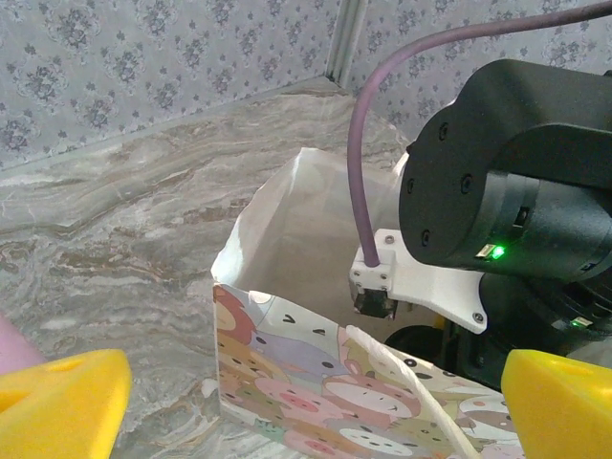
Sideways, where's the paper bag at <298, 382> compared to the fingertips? 0.010 meters to the left
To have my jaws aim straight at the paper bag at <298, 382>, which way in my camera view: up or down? Down
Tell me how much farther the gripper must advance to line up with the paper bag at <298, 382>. Around 0.101 meters
